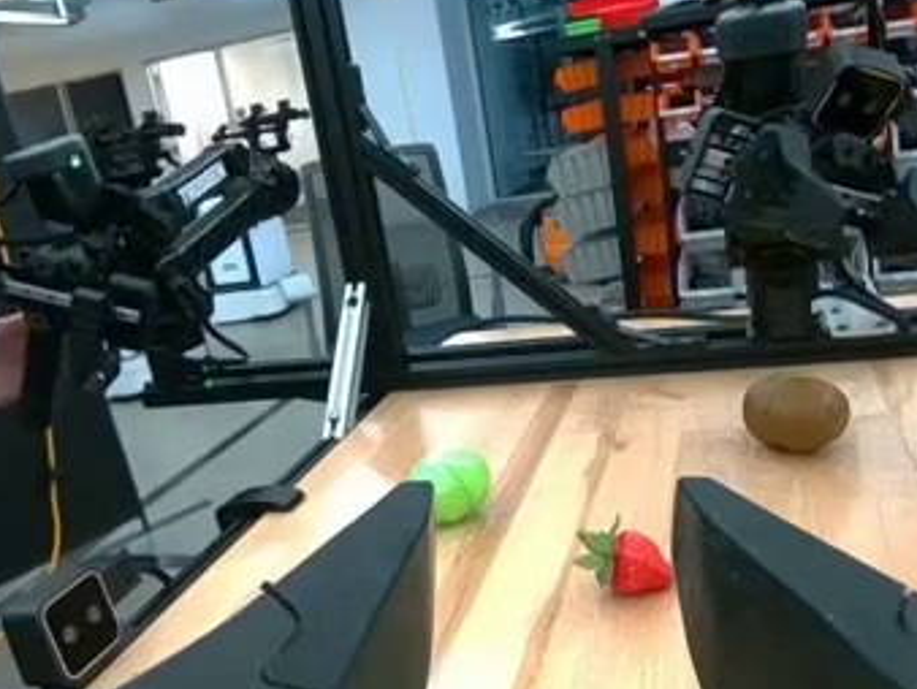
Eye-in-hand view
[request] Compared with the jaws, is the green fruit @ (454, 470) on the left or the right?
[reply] left
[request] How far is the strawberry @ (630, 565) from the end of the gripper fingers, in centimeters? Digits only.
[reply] 34.2
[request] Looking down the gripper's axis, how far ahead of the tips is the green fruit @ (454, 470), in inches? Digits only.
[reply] 15.3
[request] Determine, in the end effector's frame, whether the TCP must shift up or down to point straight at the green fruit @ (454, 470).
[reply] down
